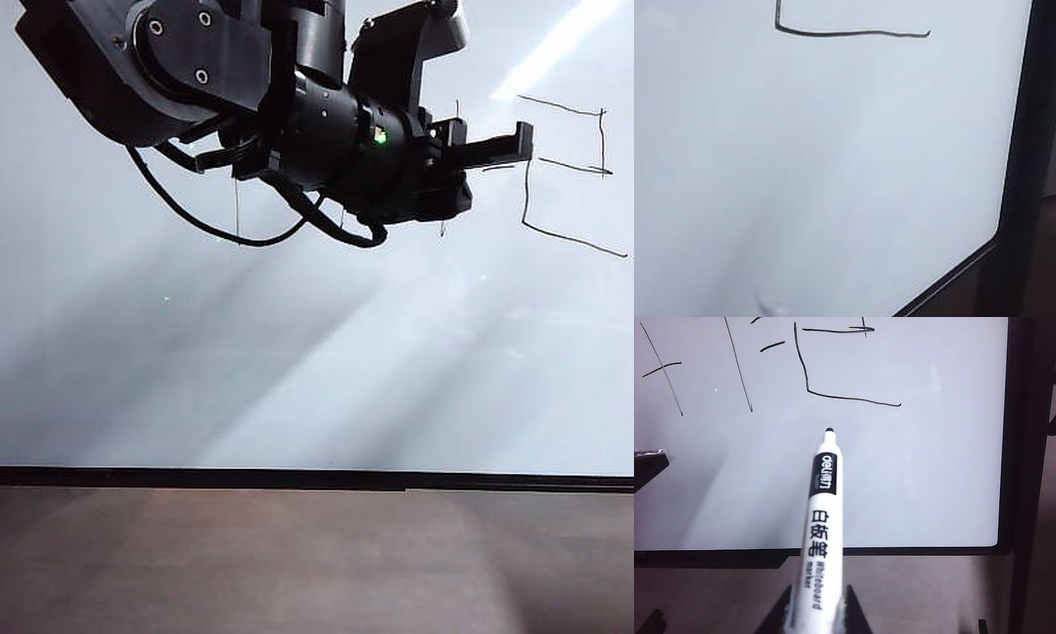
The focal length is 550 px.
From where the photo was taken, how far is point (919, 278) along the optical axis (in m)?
0.417

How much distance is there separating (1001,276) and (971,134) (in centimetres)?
19.4

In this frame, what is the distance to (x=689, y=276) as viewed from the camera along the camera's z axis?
0.861 ft

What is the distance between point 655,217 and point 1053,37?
11.04 inches

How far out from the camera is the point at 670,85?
213 millimetres

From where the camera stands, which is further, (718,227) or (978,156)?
(978,156)

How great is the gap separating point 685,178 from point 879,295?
0.643 ft

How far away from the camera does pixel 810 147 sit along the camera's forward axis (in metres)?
0.279

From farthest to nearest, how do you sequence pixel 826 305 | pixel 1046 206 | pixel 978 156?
pixel 1046 206 → pixel 978 156 → pixel 826 305

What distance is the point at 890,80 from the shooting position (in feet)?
0.973

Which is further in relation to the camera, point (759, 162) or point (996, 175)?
point (996, 175)

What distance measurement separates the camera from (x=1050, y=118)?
411mm

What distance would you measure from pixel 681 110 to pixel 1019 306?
43.1 centimetres

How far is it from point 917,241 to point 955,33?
0.496ft

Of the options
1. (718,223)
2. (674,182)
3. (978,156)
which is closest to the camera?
(674,182)

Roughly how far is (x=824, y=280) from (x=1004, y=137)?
0.177 meters

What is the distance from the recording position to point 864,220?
0.338 metres

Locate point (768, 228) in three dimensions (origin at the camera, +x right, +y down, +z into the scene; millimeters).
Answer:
(-38, 35, 285)

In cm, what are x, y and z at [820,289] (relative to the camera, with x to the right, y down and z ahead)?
(-1.4, 7.8, 33.8)

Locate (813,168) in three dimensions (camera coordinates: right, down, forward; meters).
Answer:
(-0.016, 0.005, 0.287)

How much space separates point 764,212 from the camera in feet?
0.909

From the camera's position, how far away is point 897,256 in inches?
15.04

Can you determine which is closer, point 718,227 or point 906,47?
point 718,227
